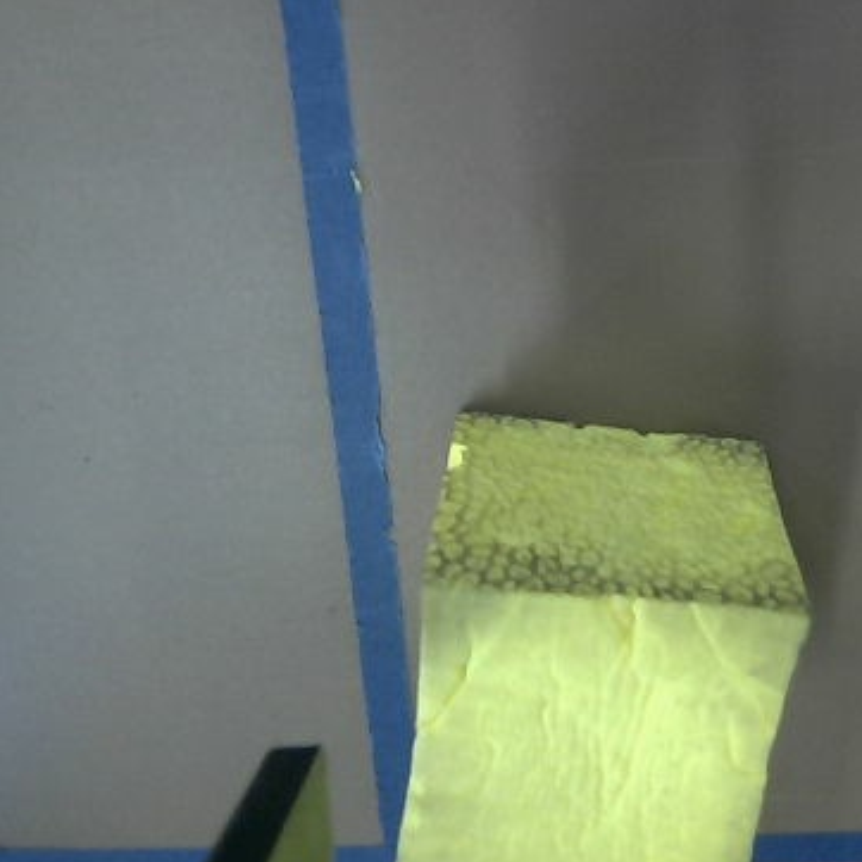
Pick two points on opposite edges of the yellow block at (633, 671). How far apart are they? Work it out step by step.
Real span ≈ 5.6 cm
Edges: (419, 650), (788, 687)
Span in the image = √((788 − 419)² + (687 − 650)²) = 371 px
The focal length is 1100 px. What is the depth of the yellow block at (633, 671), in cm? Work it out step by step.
Distance = focal length × real span / span in the image = 1100 × 5.6 / 371 = 16.6 cm
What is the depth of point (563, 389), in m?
0.213
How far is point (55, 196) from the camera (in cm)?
19.9
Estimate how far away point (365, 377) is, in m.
0.212
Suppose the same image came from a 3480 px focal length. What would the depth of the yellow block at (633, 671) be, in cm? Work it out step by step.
Distance = focal length × real span / span in the image = 3480 × 5.6 / 371 = 52.5 cm
